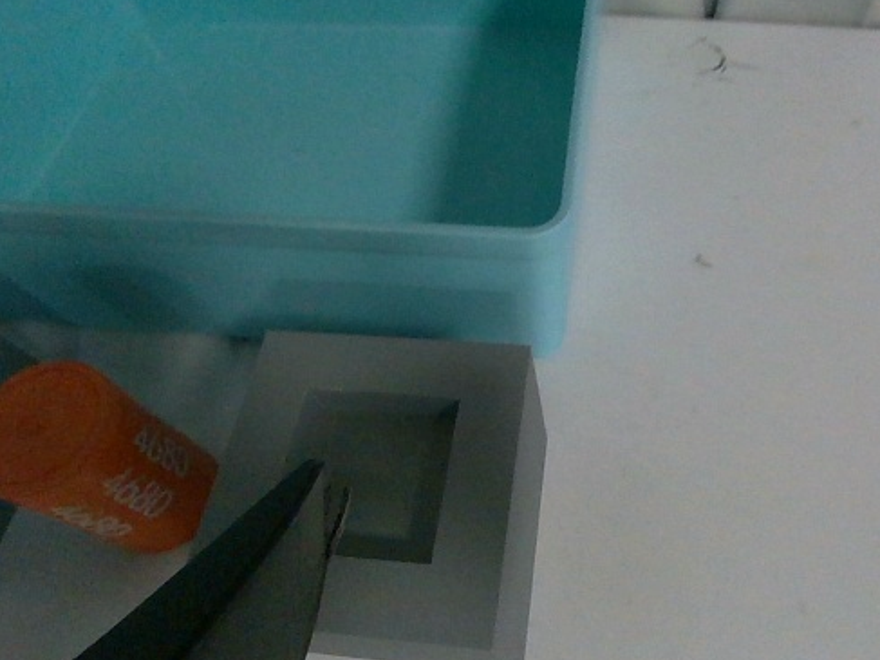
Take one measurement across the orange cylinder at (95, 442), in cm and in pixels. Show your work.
Physical size: about 4.7 cm
Edges: (65, 521), (118, 387)
Apparent size = sqrt((118 - 65)^2 + (521 - 387)^2) = 144 px
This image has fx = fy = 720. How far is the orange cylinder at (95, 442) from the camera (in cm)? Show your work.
Depth = focal length * physical size / apparent size = 720 * 4.7 / 144 = 23.5 cm
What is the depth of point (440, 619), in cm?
18.9
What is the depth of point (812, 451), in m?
0.289
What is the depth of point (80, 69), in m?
0.414
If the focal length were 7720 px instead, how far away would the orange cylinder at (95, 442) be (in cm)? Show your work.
Depth = focal length * physical size / apparent size = 7720 * 4.7 / 144 = 252.0 cm
